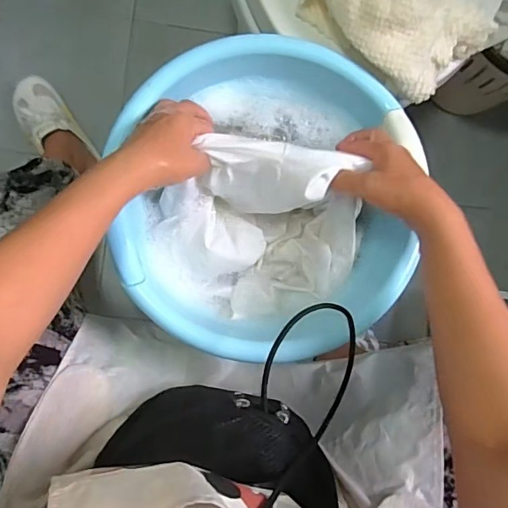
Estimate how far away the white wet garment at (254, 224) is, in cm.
50.9
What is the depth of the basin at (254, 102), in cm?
51.4
